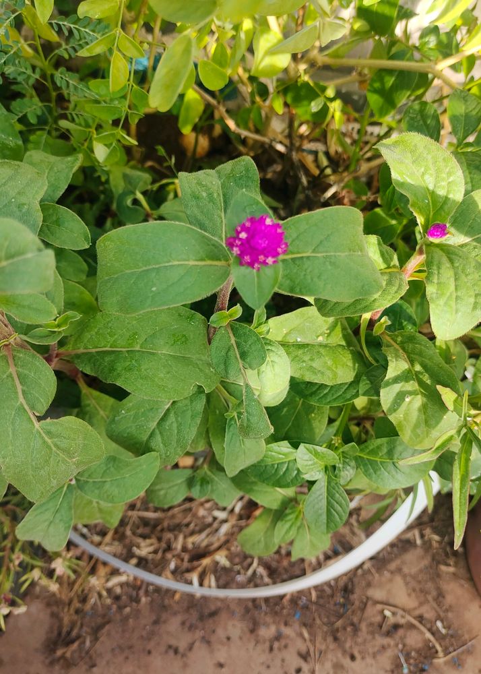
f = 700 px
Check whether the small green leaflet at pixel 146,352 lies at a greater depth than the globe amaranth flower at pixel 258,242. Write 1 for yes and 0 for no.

1

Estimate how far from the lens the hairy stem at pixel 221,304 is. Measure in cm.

30.4 cm

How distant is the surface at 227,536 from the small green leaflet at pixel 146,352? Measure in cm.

27.7 cm

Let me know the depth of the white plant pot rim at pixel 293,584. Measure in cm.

49.8 cm

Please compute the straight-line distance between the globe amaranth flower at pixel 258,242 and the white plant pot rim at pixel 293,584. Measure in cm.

32.8 cm

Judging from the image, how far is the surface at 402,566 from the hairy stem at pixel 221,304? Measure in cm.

36.6 cm

